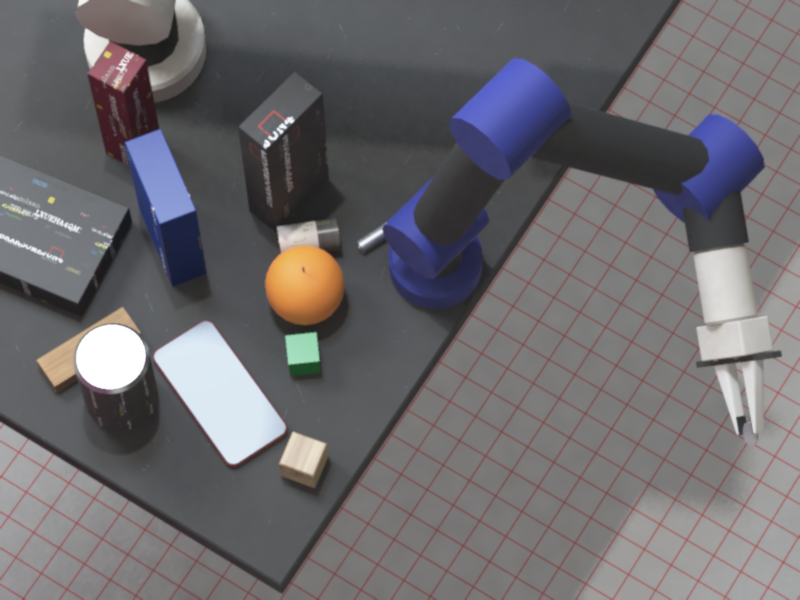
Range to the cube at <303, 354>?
9.4 feet.
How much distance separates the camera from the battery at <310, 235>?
9.6 feet.
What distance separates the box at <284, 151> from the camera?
9.3 feet.
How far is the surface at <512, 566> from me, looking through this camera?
11.9 feet.
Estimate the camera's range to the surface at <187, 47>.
9.9 feet.
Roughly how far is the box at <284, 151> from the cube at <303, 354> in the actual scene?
0.7 feet.
